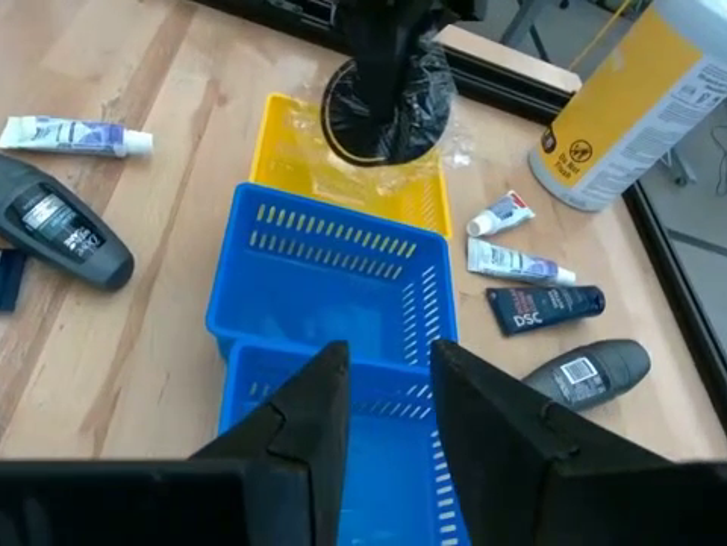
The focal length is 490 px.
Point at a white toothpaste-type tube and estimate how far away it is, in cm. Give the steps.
Position in the image: (499, 263)
Endpoints: (469, 253), (573, 284)
Size in pixels = √((573 − 469)² + (284 − 253)²) = 109 px
Physical size ≈ 10.1 cm
Distance = focal length × physical size / size in pixels = 490 × 10.1 / 109 = 45.4 cm
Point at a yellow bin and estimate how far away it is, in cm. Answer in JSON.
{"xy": [397, 191], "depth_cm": 44.0}
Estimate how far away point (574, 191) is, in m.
0.53
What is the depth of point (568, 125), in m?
0.52
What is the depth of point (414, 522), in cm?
28.9
